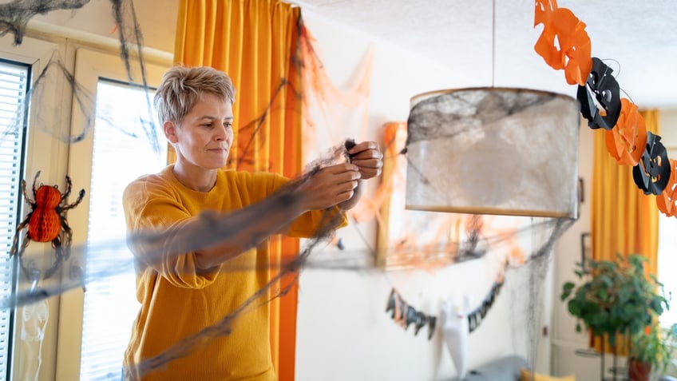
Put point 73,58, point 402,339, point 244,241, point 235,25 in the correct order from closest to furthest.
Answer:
point 244,241, point 73,58, point 235,25, point 402,339

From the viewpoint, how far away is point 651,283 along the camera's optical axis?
4188mm

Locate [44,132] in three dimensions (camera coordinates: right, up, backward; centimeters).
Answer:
(-92, 18, -168)

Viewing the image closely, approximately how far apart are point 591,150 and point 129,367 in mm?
4412

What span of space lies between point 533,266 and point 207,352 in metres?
1.50

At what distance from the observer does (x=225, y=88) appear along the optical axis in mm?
1205

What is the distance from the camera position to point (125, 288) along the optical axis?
191 cm

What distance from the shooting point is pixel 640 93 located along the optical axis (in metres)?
3.74

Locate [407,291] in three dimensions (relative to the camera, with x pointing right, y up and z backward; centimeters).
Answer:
(41, -60, -319)

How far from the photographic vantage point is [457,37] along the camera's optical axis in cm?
284

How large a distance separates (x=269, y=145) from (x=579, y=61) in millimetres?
1319

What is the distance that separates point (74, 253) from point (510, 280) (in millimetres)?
3729

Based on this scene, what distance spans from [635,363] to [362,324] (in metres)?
2.47

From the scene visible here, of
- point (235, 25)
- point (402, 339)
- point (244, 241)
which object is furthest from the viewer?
point (402, 339)

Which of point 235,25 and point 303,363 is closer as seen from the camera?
point 235,25

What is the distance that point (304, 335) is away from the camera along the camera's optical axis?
254 centimetres

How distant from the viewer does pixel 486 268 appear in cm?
396

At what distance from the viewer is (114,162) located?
1.86 meters

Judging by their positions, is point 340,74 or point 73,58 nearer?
point 73,58

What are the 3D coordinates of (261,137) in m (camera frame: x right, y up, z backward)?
(-0.31, 0.21, -2.15)

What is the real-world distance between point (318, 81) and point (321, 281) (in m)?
0.96

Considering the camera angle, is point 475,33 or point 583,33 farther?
point 475,33

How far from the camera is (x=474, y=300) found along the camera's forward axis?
3.81m
